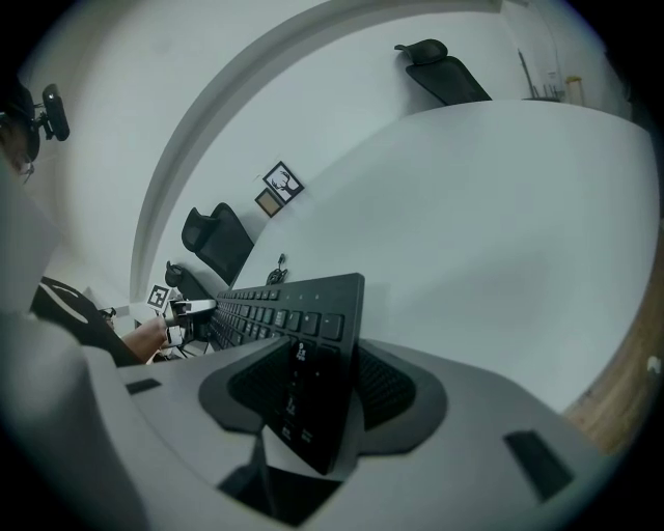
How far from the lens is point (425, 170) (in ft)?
0.617

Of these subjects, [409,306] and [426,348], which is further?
[409,306]

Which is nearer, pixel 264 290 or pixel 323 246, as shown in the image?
pixel 264 290

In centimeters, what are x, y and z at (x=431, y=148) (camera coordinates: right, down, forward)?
(18.4, -20.9, 21.9)

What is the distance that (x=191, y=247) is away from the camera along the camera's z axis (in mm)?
793

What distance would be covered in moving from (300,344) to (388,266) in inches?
3.90

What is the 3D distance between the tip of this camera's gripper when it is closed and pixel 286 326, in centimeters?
2.9

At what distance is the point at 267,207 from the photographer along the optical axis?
34.41 inches

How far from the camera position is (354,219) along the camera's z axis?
0.234m

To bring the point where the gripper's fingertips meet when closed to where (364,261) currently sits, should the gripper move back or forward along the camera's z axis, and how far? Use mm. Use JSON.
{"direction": "forward", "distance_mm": 54}

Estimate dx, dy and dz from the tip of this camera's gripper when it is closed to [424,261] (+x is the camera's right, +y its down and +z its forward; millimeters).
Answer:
(83, -54, 8)

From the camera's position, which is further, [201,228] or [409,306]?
[201,228]

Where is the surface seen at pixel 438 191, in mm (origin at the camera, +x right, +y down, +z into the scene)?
(123, -82, 148)

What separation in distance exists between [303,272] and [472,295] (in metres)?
0.201

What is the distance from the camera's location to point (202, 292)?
99.3 cm

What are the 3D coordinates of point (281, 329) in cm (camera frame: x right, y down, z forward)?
(-3.9, 5.4, 12.0)

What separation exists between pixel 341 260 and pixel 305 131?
84.6cm

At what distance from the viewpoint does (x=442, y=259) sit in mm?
105

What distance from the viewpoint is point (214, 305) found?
32.4 cm

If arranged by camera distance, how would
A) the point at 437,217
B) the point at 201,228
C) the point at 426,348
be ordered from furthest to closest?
the point at 201,228 → the point at 437,217 → the point at 426,348

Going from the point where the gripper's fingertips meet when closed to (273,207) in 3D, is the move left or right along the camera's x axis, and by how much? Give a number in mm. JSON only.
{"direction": "left", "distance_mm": 327}

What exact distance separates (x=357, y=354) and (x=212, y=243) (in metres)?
1.047

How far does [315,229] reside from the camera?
1.009ft

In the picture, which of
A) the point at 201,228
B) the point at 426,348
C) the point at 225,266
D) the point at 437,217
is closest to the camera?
the point at 426,348

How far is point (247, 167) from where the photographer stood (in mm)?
734

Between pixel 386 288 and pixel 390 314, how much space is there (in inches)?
0.92

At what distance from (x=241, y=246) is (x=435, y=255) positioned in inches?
36.77
